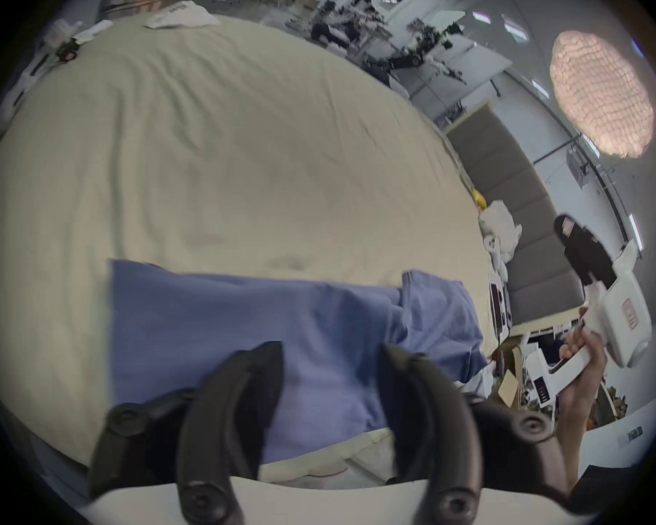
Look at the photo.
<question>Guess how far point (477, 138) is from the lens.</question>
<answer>783 millimeters.</answer>
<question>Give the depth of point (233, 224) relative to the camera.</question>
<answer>165 millimeters.</answer>
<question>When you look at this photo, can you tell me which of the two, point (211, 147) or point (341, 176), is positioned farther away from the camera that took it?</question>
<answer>Point (341, 176).</answer>
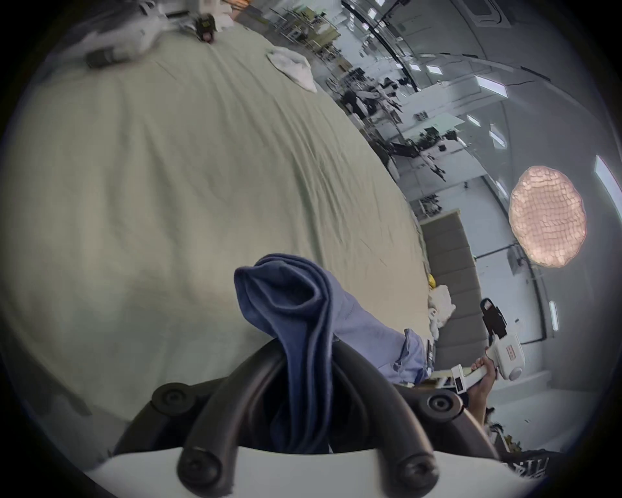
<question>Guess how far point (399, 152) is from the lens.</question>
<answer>2316 millimeters.</answer>
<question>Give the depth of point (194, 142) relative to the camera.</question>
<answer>174 millimeters.</answer>
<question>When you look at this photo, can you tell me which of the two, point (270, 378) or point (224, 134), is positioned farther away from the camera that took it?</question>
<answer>Point (224, 134).</answer>
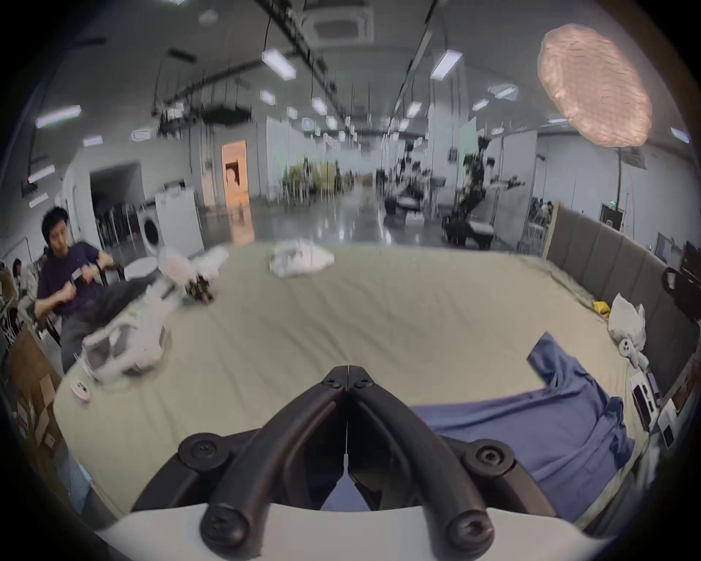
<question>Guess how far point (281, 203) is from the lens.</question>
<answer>5337 millimeters.</answer>
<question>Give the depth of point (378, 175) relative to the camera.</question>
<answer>6270 millimeters.</answer>
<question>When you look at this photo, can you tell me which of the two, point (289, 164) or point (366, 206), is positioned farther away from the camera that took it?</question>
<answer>Point (289, 164).</answer>
